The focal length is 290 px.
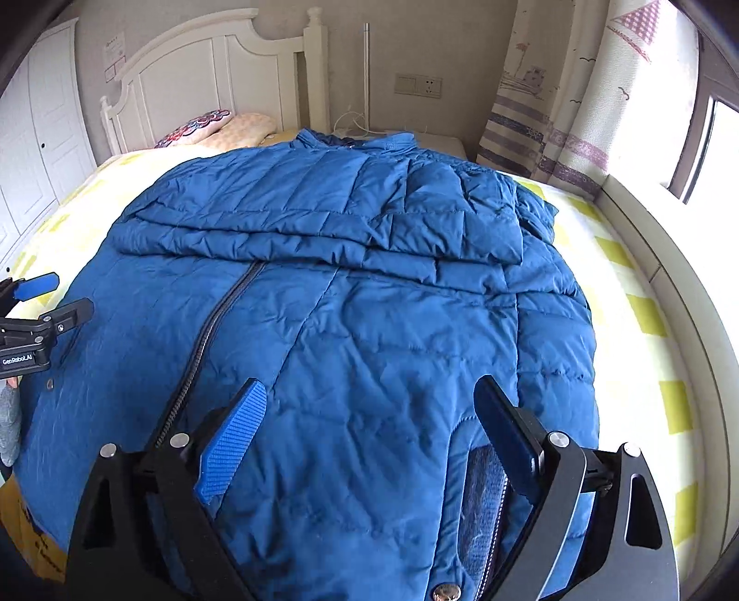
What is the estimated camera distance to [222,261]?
8.24 inches

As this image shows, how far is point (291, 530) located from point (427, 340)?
0.408ft

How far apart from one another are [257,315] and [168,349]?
6.9 cm

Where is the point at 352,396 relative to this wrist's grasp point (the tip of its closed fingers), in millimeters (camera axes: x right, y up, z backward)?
(-11, -11, -12)

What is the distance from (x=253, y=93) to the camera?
2.879 ft

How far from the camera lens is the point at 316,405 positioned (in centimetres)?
13.7

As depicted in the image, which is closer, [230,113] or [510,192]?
[510,192]

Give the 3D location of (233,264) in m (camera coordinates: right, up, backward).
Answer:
(-0.110, 0.032, -0.207)

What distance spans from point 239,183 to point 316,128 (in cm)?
95.1

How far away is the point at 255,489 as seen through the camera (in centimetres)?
10.9

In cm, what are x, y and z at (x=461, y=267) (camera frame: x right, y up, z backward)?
(6.5, 2.6, -19.7)

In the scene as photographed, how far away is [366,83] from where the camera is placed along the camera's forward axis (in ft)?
2.630

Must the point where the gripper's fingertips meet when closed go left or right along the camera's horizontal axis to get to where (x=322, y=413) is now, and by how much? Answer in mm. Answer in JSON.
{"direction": "left", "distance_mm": 26}

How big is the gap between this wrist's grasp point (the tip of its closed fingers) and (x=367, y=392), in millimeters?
16

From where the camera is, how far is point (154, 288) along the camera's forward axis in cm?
18.7

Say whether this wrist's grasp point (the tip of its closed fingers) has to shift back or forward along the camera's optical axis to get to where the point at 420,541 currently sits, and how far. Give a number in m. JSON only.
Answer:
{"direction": "back", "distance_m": 0.035}

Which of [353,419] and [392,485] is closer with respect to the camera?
[392,485]

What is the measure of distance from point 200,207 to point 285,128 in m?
1.036

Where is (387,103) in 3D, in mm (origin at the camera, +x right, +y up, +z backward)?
(60, 787, -912)

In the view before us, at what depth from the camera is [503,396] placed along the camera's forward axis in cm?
9.0

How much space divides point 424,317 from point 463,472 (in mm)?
91

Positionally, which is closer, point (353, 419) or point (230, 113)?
point (353, 419)

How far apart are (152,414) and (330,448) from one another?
0.368ft

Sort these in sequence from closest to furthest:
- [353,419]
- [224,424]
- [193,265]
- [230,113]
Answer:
[224,424] < [353,419] < [193,265] < [230,113]

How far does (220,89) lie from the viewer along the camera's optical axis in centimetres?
85.3

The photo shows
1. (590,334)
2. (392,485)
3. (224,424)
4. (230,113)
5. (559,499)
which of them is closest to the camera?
(559,499)

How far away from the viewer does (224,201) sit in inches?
8.96
